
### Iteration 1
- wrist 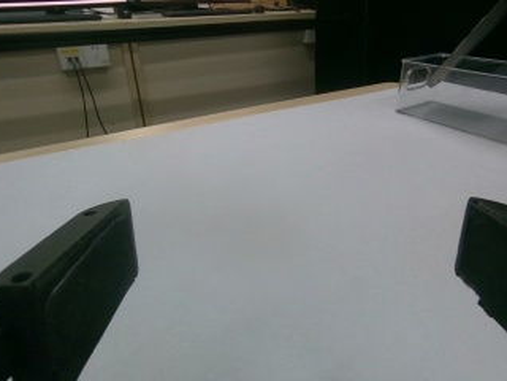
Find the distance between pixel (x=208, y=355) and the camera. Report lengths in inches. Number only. 7
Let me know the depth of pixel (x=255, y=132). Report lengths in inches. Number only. 17

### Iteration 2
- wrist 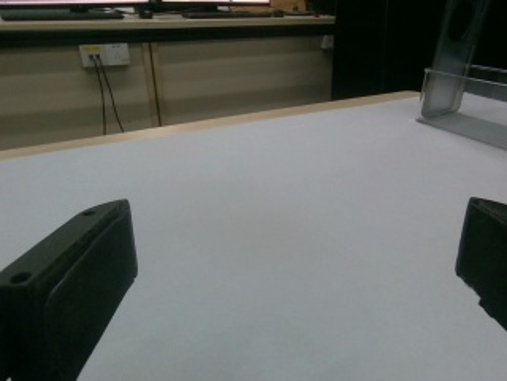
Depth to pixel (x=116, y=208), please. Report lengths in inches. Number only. 3
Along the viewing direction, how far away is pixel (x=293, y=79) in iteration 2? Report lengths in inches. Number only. 72
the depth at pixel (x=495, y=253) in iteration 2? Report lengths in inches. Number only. 3
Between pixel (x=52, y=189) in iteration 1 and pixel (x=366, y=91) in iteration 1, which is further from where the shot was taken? pixel (x=366, y=91) in iteration 1
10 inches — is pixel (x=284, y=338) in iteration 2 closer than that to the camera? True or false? True
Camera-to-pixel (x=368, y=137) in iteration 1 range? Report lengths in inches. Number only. 17
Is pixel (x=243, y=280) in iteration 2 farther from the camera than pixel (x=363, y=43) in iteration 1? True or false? False
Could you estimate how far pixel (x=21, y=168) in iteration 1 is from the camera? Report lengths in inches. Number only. 14
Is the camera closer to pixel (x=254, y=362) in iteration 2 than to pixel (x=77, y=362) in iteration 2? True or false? False
